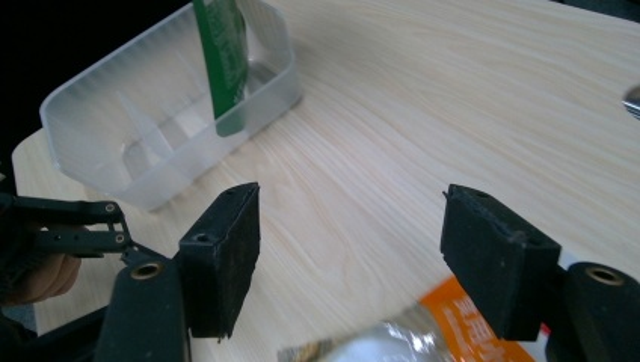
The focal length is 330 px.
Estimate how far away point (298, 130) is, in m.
0.34
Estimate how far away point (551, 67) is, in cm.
29.8
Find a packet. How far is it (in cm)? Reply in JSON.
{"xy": [219, 15], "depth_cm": 27.1}
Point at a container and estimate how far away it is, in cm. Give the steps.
Position in the image: (136, 142)
Opposite edges: (134, 39), (215, 163)
Span in pixels = √((215 - 134)² + (163 - 39)²) = 148 px
Actual span ≈ 16.5 cm
Depth = focal length · actual span / span in pixels = 330 · 16.5 / 148 = 36.8 cm
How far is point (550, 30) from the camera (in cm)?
32.2
